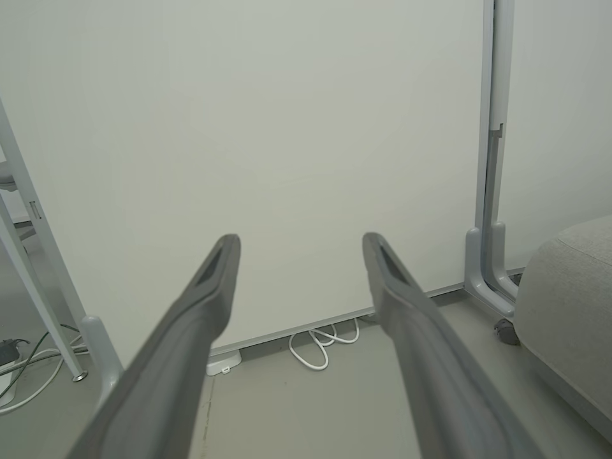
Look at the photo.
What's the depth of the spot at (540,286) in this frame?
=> About 54.0 centimetres.
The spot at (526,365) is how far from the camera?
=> About 67.8 centimetres.
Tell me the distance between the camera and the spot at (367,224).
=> Roughly 74.6 centimetres from the viewpoint.
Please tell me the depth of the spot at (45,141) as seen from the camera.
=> About 55.8 centimetres.
